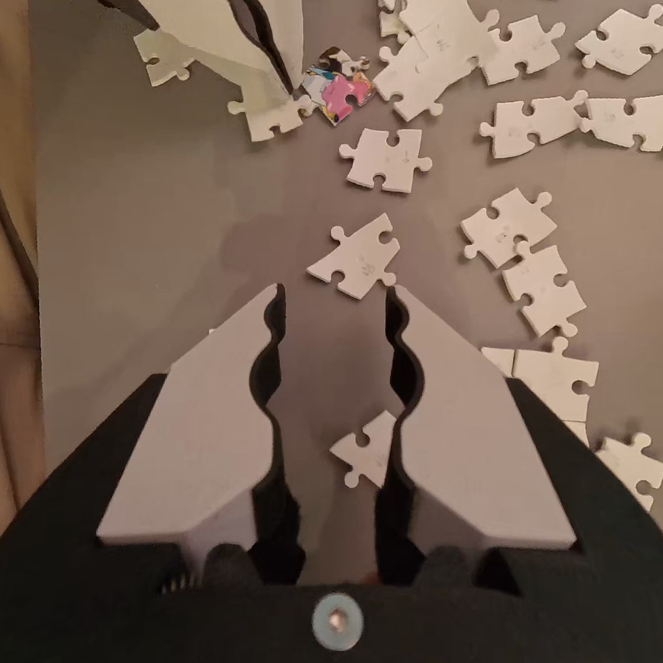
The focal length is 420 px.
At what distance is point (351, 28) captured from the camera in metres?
0.193

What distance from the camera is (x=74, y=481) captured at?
7.0 centimetres

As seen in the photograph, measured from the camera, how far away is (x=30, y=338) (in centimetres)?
24.0

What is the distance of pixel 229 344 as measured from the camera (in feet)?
0.337

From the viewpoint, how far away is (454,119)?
18.4cm

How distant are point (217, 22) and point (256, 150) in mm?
48

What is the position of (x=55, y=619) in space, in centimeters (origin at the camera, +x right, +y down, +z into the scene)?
(-3.5, 3.6, 5.3)

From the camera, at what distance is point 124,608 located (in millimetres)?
54

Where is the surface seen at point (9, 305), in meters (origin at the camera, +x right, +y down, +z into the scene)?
(-0.175, -0.014, 0.231)

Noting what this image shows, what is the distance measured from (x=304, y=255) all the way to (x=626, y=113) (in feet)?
0.496

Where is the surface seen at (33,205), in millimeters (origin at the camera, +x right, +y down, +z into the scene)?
(-167, -71, 239)

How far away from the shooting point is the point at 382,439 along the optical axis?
0.166 m

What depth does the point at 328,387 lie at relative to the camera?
0.563 ft

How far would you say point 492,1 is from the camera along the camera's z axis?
191 millimetres
